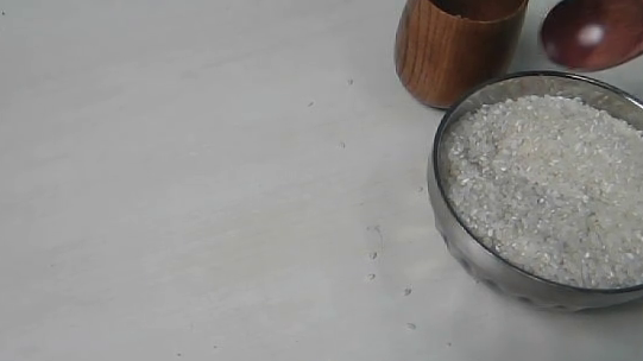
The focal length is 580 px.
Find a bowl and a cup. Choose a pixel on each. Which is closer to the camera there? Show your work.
Bowl: pixel (493, 271), depth ~ 28.7 cm
Cup: pixel (456, 43), depth ~ 34.9 cm
Depths: 28.7 < 34.9
Closer: bowl
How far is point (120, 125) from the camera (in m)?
0.40
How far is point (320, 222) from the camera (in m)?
0.36
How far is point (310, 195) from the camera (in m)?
0.37
